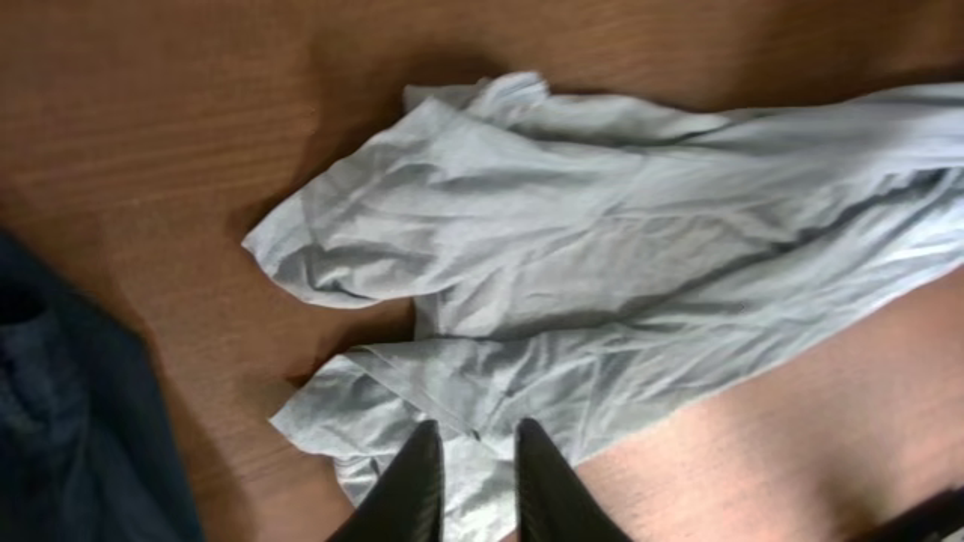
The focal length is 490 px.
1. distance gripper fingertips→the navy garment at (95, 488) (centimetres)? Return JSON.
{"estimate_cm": 22.5}
